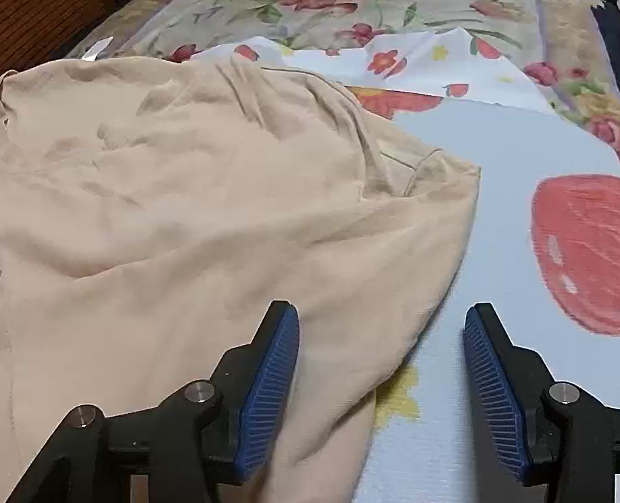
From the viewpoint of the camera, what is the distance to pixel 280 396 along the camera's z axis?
0.332 feet

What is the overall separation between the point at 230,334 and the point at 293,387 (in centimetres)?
2.7

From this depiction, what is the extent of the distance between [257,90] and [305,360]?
136 millimetres

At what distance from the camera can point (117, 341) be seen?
0.436 ft

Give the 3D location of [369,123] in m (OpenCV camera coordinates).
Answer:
(0.025, -0.055, 0.179)

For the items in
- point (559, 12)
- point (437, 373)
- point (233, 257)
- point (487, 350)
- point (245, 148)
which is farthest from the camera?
point (559, 12)

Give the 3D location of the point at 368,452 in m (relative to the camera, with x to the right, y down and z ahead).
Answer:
(0.014, 0.055, 0.108)

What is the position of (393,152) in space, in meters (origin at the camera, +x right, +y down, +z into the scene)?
(0.033, -0.040, 0.169)

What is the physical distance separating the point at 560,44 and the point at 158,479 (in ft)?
2.888

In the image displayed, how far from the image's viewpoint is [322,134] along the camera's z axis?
0.586ft

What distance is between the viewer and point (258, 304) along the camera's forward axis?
0.135 m

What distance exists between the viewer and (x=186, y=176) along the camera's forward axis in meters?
0.176

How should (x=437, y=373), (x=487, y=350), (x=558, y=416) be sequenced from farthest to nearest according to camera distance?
(x=437, y=373) > (x=487, y=350) > (x=558, y=416)

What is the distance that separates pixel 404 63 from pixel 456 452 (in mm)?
513

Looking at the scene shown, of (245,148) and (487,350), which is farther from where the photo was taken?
(245,148)

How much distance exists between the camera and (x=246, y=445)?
7.6cm

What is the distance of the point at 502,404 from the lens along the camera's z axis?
81 mm

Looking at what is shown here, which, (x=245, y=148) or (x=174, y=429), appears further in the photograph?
(x=245, y=148)

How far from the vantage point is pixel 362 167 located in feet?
0.548

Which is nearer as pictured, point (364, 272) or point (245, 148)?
point (364, 272)

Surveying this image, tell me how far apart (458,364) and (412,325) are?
18 millimetres

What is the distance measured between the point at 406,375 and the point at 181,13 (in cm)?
102.5

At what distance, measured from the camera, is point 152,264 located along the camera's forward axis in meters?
0.145
